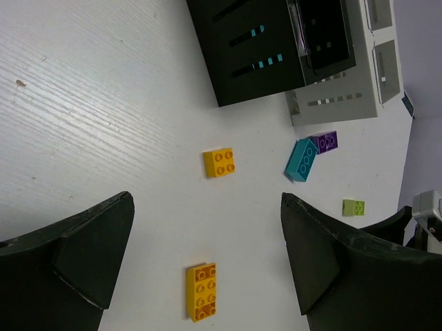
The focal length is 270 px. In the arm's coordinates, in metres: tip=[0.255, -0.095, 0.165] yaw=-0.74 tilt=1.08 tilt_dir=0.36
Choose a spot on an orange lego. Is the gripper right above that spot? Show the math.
Orange lego: pixel (201, 291)
Going straight down, the gripper lands at: (110, 187)
Offset right in the image ~ 0.099 m
Offset up in the image ~ -0.123 m
Image right, in the arm's axes = (cos(yaw), sin(yaw)) = (cos(-0.74), sin(-0.74)) = (0.738, -0.674)
Image up, in the arm's axes = (-sin(yaw), cos(yaw)) = (0.674, 0.738)
Move = offset right * image right + offset up * image up = 0.099 * (0.738, -0.674) + (-0.123) * (0.674, 0.738) = (-0.010, -0.158) m
New position = tip + move = (0.255, -0.095) + (-0.010, -0.158) = (0.245, -0.253) m
Length of the move = sqrt((-0.010)**2 + (-0.158)**2) = 0.158 m
Lined up (within 0.02 m)? 0.158 >= 0.02, so no
